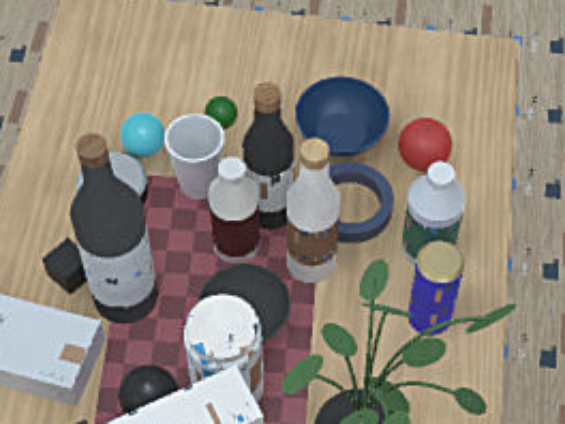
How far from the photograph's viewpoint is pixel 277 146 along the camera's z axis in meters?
1.41

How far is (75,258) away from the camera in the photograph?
1468mm

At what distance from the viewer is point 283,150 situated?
1.42m

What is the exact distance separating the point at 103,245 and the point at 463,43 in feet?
2.08

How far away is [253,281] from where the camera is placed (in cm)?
148.4

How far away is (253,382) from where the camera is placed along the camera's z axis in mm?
1350

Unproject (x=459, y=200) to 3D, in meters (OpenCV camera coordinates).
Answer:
(0.202, -0.014, 1.414)

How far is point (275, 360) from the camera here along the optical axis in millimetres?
1438

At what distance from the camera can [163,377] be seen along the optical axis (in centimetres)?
136.1

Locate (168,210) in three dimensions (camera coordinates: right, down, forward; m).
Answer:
(-0.141, -0.001, 1.551)

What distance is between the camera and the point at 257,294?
4.860 ft
